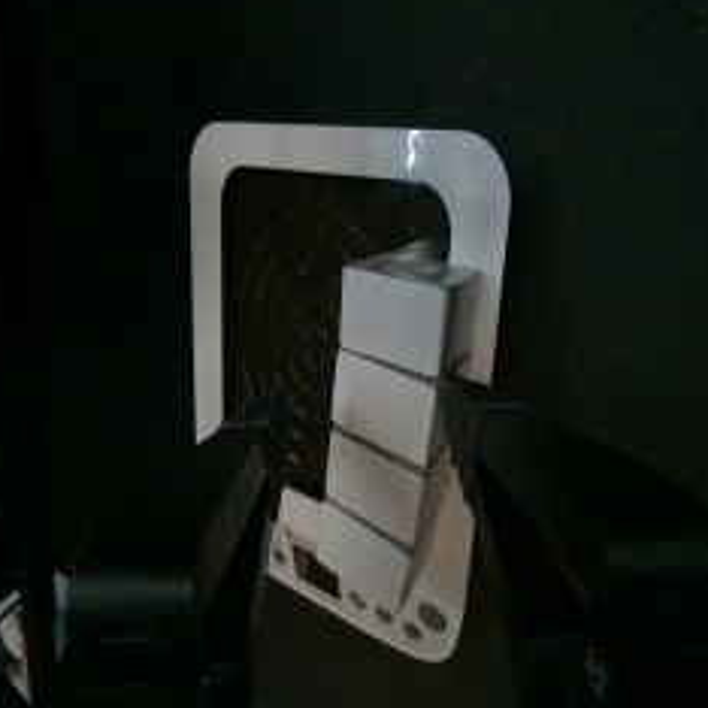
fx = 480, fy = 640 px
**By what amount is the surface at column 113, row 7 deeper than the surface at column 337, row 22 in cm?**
6.3 centimetres.

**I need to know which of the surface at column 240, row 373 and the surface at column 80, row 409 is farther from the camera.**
The surface at column 80, row 409.

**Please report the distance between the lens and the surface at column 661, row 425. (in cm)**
17.0 centimetres.

